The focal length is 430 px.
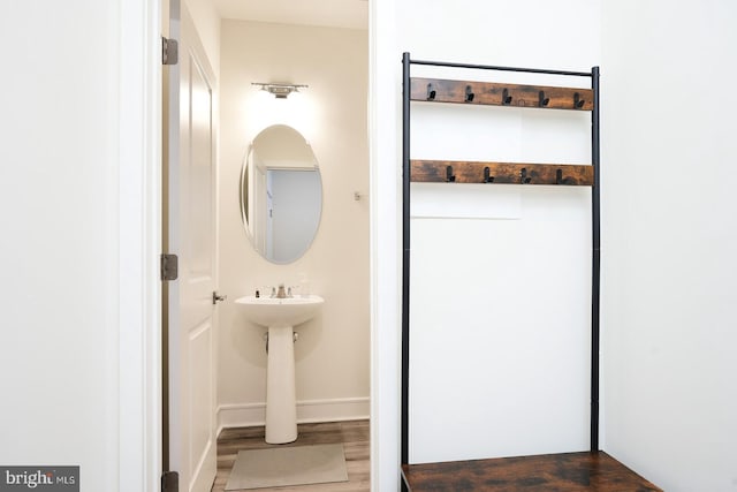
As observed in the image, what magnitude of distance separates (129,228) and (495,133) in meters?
1.23

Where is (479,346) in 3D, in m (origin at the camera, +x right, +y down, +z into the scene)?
(0.39, 0.35, 1.50)

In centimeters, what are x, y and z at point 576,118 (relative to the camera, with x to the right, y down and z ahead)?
(76, -47, 158)

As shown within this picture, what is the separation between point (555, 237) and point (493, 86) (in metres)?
0.58

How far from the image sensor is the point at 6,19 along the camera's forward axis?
1178 millimetres

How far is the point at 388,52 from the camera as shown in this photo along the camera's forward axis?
4.74 feet

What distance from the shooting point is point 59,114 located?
1.22 meters

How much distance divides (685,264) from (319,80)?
8.44 feet

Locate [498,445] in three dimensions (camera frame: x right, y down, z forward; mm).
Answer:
(453, 696, 1501)

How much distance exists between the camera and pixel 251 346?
3.02 m

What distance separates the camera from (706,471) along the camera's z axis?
117 centimetres

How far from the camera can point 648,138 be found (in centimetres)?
137

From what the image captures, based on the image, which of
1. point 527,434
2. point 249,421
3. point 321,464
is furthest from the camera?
point 249,421

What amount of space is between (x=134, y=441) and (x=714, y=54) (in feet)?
6.44

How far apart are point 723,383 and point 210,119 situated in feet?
7.47

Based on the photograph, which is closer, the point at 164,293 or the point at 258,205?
the point at 164,293

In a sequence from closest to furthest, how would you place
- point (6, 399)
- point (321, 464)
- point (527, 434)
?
point (6, 399) < point (527, 434) < point (321, 464)

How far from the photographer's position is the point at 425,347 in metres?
1.46

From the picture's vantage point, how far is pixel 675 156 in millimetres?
1269

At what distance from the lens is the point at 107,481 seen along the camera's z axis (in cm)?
127

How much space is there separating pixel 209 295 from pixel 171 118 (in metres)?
0.86

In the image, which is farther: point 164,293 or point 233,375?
point 233,375

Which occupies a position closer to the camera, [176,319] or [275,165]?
[176,319]
